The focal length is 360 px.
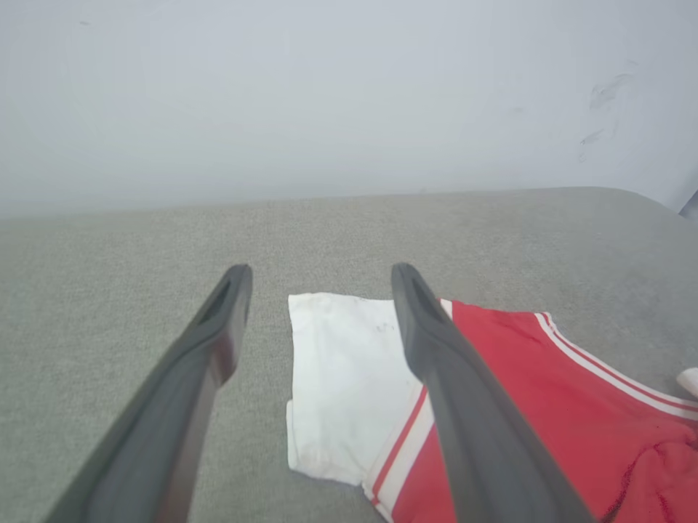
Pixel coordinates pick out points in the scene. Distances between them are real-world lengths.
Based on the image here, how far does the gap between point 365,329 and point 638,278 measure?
12.57 inches

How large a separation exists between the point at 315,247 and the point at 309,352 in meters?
0.129

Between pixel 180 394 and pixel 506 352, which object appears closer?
pixel 180 394

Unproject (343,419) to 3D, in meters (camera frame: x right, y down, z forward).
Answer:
(-0.004, 0.099, 0.226)

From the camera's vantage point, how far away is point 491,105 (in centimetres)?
60.7

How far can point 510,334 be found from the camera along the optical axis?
28.3 centimetres

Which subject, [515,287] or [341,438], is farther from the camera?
[515,287]

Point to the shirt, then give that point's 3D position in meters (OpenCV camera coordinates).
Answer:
(583, 406), at (0.158, 0.098, 0.246)

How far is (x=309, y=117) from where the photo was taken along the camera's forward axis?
52.6 centimetres

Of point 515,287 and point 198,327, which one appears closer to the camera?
point 198,327

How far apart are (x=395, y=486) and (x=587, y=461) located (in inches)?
4.55

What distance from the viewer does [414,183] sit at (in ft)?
2.174

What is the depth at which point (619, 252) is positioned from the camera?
0.420 metres

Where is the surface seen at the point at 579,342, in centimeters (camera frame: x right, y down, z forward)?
(19.1, 6.7, 30.1)

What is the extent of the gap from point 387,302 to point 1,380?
27.3 centimetres

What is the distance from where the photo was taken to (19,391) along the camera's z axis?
21.0 cm

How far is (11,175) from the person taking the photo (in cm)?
44.9

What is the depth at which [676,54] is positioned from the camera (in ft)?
2.134
